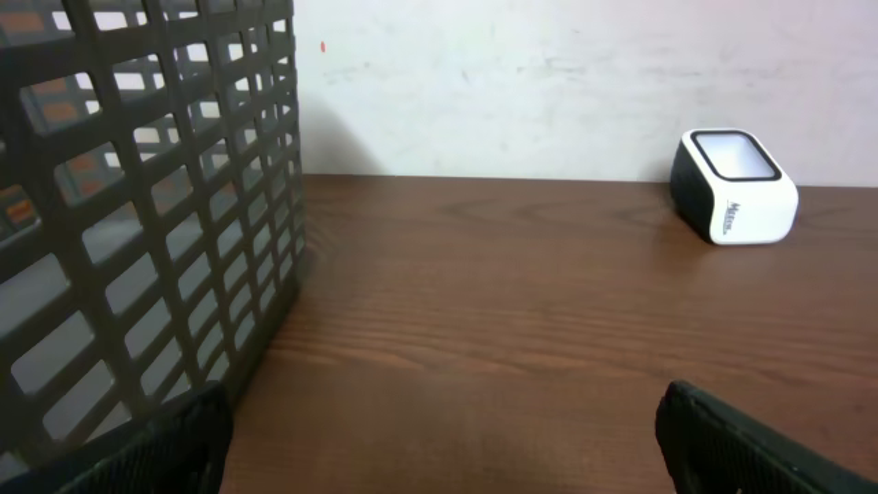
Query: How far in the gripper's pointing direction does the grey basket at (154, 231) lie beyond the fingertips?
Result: Looking down the gripper's axis, the fingertips are behind the grey basket by 9.3 cm.
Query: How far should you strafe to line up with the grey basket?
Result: The left/right gap between the gripper fingers and the grey basket measures 11.6 cm left.
